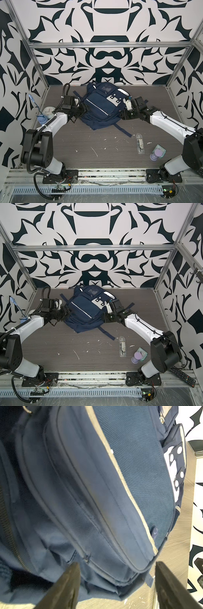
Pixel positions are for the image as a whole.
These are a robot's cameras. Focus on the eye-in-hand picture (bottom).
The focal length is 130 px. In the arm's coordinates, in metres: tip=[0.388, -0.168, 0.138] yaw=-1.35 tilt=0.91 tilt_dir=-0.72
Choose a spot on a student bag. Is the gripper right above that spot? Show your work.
Student bag: pixel (66, 488)
Where the gripper would land: (80, 554)
Error right in the picture ≈ -0.016 m
Error up in the picture ≈ 0.057 m
Picture right, in the arm's axes = (cos(yaw), sin(yaw)) = (cos(-1.35), sin(-1.35)) = (0.219, -0.976)
Picture up, in the arm's axes = (-sin(yaw), cos(yaw)) = (0.976, 0.219)
Move = error right · picture right + error up · picture up = -0.016 · (0.219, -0.976) + 0.057 · (0.976, 0.219) = (0.052, 0.028) m
Target = tip + move = (0.388, -0.168) + (0.052, 0.028) = (0.440, -0.140) m
Length of the move = √(0.052² + 0.028²) = 0.059 m
Lined up (within 0.02 m)? 0.059 ≥ 0.02, so no
